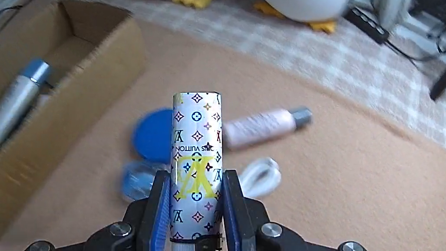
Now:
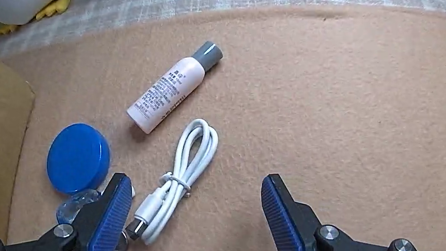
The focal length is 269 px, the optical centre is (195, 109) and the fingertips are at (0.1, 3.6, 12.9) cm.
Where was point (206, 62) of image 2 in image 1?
[298, 121]
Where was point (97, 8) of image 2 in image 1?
[229, 23]
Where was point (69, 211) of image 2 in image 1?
[135, 171]
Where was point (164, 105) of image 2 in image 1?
[254, 135]
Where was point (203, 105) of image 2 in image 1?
[279, 151]
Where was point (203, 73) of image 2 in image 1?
[292, 129]
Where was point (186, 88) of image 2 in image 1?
[275, 133]
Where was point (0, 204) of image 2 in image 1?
[72, 133]
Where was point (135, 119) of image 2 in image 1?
[228, 134]
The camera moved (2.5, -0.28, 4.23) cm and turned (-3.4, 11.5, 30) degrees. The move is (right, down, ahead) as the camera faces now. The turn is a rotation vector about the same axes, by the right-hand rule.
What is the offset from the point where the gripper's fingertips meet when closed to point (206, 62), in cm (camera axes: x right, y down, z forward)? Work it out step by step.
In image 1: (298, 121)
Lens distortion: too large to triangulate
Depth ≈ 17.0 cm
Right of the camera = (x - centre x) × depth / focal length = (206 - 195) × 17.0 / 269 = 0.7 cm
Down from the camera = (y - centre y) × depth / focal length = (62 - 109) × 17.0 / 269 = -3.0 cm
From the fingertips = (right, down, depth) - fingertips = (0.7, -3.0, 17.0) - (0.1, 3.6, 12.9) = (0.6, -6.6, 4.1) cm
If I closed now, would that point be between the fingertips? no
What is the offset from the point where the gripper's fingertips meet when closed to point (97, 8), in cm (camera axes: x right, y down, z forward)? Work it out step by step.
In image 1: (229, 23)
Lens distortion: too large to triangulate
Depth ≈ 25.8 cm
Right of the camera ≈ -10.4 cm
Down from the camera ≈ -10.7 cm
From the fingertips = (right, down, depth) - fingertips = (-10.4, -10.7, 25.8) - (0.1, 3.6, 12.9) = (-10.5, -14.3, 12.9) cm
If I closed now, would that point be between the fingertips? no
